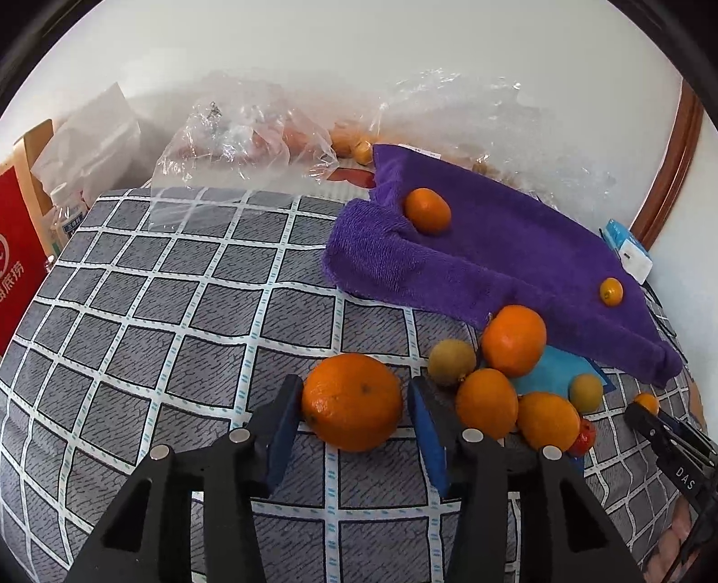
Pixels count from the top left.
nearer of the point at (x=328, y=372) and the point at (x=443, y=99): The point at (x=328, y=372).
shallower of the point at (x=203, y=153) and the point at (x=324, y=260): The point at (x=324, y=260).
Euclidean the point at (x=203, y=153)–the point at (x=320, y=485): 27.9 cm.
